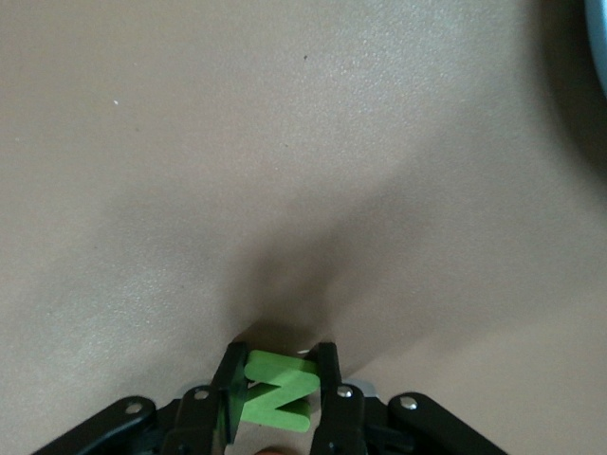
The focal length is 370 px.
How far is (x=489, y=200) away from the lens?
14.3 centimetres

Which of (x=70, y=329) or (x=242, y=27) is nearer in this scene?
(x=242, y=27)

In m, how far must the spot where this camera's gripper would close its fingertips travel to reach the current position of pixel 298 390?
0.021

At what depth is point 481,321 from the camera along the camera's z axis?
0.496 feet

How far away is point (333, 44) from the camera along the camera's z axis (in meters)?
0.135

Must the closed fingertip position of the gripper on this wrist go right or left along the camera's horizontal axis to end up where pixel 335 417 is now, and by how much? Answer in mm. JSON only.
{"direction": "right", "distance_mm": 19}

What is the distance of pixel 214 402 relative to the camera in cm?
11.2

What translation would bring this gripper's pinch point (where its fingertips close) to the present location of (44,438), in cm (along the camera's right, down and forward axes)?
(-10.7, 3.5, 0.1)

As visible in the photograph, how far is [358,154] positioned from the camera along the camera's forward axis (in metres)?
0.141

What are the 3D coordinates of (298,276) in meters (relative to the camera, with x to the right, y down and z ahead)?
(-0.003, 0.019, 0.150)

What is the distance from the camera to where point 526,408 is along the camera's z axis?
15.7cm

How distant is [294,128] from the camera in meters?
0.140

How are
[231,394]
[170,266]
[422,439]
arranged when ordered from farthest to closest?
[170,266]
[231,394]
[422,439]

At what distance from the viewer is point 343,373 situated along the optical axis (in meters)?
0.156

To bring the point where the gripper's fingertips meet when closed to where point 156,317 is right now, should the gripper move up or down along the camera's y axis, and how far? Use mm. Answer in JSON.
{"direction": "up", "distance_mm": 23}

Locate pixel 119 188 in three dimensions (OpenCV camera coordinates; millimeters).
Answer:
(-74, -16, 146)

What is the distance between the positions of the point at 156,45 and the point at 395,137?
96mm

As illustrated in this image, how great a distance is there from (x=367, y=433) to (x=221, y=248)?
0.279ft

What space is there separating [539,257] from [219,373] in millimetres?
132

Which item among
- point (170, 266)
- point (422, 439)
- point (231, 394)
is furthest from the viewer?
point (170, 266)

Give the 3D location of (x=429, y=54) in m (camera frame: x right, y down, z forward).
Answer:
(0.046, -0.065, 0.135)

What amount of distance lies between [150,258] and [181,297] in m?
0.020

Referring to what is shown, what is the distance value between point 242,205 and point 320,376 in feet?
0.233

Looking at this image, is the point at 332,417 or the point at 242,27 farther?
the point at 242,27

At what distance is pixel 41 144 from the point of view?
0.144 m

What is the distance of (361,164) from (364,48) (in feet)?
0.139
